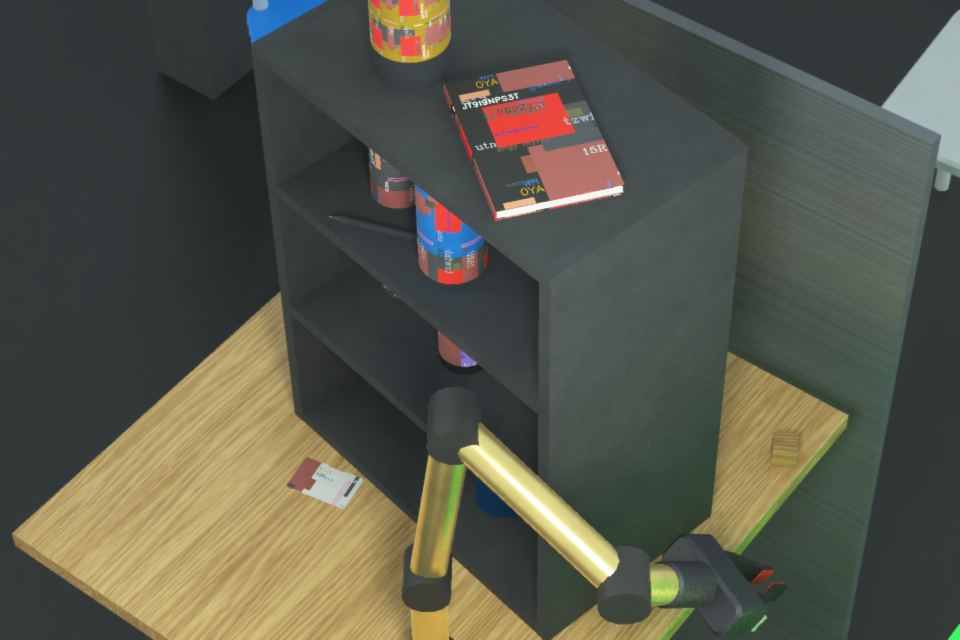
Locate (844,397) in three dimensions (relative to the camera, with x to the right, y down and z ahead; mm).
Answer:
(504, 107, 3100)

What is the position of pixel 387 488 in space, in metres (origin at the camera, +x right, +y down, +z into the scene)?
(-0.119, 0.216, 2.871)

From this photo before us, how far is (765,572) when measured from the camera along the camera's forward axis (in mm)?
2545

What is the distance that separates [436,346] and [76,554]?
53.2 cm

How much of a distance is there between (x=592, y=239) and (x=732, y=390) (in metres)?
0.761

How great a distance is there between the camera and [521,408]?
8.807 ft

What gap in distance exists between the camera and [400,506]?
2864 millimetres

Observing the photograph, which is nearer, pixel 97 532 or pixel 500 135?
pixel 500 135

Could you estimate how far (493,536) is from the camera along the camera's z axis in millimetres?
2817

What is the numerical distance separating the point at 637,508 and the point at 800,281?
48.4 centimetres

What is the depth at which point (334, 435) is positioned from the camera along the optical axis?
9.616 ft

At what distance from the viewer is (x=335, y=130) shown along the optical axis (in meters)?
2.667

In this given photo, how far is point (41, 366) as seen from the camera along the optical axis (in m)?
4.246

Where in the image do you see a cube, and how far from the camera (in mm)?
[784,450], 2883 mm

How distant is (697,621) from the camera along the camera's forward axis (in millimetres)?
3708

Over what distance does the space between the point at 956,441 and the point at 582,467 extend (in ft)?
5.681

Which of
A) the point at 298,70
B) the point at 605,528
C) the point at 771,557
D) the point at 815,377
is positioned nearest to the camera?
the point at 298,70

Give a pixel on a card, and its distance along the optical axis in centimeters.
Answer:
(325, 482), 290.0 centimeters

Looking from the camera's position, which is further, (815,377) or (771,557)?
(771,557)
